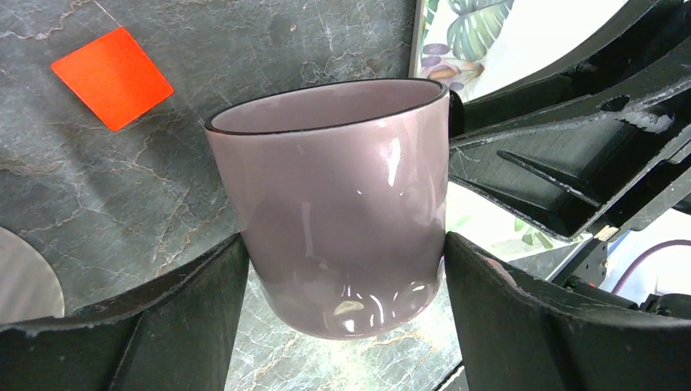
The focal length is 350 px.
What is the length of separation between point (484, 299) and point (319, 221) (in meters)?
0.054

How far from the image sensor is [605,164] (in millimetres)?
157

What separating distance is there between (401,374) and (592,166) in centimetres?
20.2

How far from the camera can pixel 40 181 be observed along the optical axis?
0.129m

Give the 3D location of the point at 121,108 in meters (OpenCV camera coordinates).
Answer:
(-0.078, -0.030, 0.118)

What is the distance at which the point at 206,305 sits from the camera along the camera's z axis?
102 mm

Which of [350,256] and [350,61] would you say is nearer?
[350,256]

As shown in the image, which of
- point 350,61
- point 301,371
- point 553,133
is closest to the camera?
point 553,133

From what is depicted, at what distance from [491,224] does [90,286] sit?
0.267 metres

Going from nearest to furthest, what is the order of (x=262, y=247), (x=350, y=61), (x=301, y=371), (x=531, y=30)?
(x=262, y=247), (x=350, y=61), (x=301, y=371), (x=531, y=30)

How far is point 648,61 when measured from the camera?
0.155 metres

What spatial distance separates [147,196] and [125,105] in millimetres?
46

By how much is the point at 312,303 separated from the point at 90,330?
0.071 m

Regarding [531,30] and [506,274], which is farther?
[531,30]

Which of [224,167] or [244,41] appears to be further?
[244,41]

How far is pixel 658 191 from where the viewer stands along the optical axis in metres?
0.148

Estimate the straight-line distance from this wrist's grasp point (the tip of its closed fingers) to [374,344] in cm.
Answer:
13.3

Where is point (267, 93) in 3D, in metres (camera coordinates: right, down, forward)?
(-0.040, -0.050, 0.169)

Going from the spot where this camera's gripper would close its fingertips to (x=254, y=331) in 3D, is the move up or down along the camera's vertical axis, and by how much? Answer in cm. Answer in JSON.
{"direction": "down", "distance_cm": 5.6}

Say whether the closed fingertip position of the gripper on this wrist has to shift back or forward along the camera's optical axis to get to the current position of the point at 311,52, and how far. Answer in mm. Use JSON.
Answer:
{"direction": "forward", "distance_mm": 27}

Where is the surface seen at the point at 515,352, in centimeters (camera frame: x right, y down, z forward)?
(4.0, 3.8, 8.5)

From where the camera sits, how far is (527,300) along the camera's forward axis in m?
0.081

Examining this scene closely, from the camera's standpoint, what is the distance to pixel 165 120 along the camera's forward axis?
0.483ft

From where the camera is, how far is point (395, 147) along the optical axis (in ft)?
0.335

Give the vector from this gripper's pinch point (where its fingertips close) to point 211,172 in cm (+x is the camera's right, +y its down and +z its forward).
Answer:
(-6.3, -3.0, 1.3)

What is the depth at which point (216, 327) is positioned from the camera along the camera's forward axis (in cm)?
10.9

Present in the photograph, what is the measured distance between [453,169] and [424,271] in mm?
63
